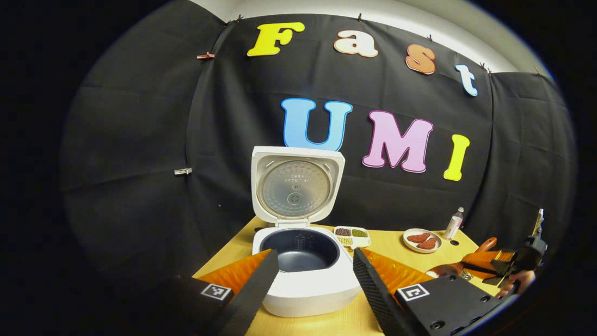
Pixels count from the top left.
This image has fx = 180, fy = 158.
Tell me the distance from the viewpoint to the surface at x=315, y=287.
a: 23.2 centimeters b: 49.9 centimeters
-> a
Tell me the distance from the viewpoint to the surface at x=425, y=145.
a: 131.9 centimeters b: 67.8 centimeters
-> b
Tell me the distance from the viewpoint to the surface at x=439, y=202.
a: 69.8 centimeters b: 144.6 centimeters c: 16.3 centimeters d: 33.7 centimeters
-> a
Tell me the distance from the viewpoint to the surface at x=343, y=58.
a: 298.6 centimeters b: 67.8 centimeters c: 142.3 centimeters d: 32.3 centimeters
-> b
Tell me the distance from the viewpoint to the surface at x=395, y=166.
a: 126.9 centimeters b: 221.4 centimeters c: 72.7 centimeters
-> c
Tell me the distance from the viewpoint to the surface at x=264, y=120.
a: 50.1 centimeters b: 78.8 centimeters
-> b
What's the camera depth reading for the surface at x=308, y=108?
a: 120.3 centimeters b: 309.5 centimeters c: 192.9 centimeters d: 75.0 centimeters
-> d
